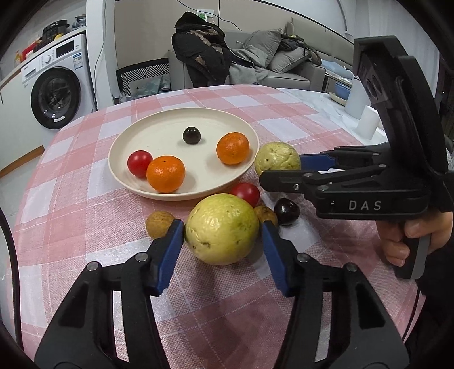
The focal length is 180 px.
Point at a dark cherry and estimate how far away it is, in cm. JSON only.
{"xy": [287, 211], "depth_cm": 14.8}
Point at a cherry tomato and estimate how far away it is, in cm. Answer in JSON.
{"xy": [139, 163], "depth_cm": 17.5}
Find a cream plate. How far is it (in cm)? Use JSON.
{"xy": [119, 170], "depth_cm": 18.3}
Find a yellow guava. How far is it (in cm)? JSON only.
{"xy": [223, 228], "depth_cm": 10.1}
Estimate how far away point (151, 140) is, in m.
0.24
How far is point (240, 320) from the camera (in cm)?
9.6
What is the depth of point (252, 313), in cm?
10.0
